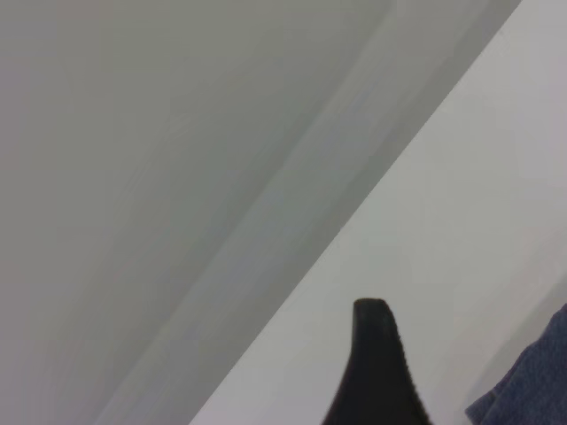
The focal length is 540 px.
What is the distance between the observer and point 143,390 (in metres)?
0.415

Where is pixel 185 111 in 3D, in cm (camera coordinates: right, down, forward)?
(-7.3, -7.6, 38.5)

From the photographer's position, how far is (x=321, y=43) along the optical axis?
0.422 meters

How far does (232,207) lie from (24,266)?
0.492 ft

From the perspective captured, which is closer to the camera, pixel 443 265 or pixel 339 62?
pixel 443 265

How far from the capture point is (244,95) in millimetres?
401

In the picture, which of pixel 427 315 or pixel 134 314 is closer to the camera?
pixel 427 315

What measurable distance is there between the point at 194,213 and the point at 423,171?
170 millimetres

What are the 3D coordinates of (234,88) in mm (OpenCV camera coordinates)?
(-40, -95, 396)

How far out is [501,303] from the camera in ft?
0.956

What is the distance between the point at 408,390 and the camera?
87 mm

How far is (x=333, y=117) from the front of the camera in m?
0.423

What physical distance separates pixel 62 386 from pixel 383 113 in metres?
0.322

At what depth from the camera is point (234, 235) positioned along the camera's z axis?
16.54 inches

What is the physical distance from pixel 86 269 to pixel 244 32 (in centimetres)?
20.5

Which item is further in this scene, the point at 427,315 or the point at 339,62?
the point at 339,62

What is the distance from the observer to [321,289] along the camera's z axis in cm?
36.3

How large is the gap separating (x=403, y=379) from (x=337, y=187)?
32.8cm

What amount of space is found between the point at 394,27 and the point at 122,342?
32.2 cm

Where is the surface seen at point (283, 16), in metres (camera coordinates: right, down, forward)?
(-0.005, -0.150, 0.402)

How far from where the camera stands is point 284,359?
1.169 feet
